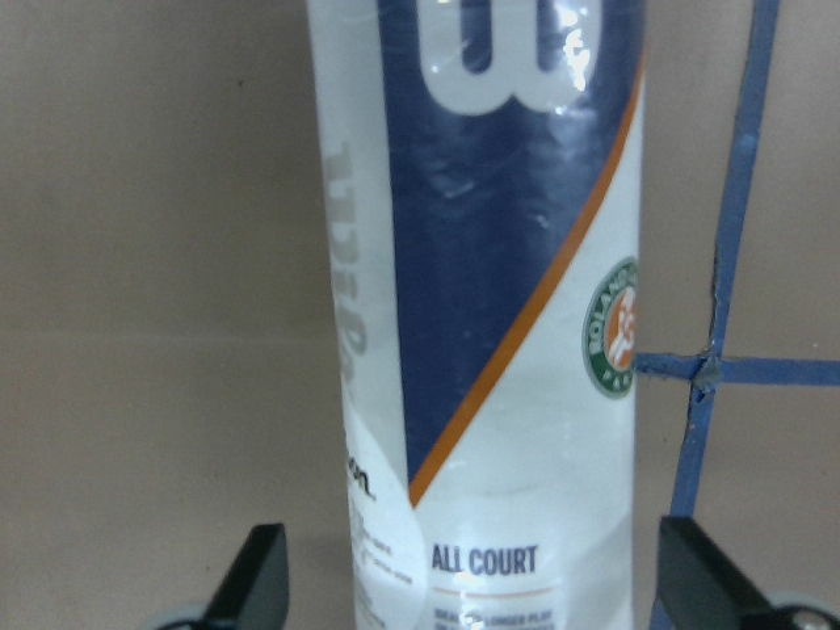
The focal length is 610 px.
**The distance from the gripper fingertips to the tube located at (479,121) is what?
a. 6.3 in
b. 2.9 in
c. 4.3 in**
c.

